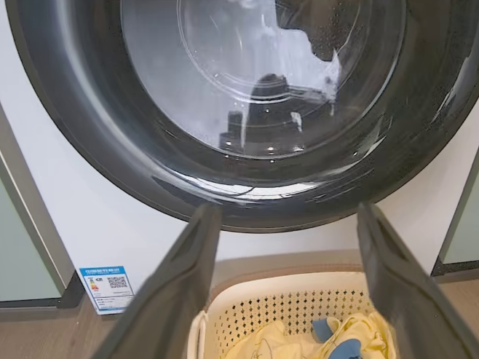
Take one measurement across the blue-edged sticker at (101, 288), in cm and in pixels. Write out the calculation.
Actual span ≈ 7.3 cm
Endpoints: (86, 290), (131, 287)
Apparent span = sqrt((131 - 86)^2 + (290 - 287)^2) = 45 px
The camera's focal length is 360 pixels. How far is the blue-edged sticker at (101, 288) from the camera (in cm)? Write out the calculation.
Distance from the camera = focal length * actual span / apparent span = 360 * 7.3 / 45 = 58.4 cm
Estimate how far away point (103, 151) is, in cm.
40.5
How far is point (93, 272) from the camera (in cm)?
55.3
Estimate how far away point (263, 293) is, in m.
0.551
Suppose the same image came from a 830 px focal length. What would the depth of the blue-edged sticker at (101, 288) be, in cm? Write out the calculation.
Distance from the camera = focal length * actual span / apparent span = 830 * 7.3 / 45 = 134.6 cm
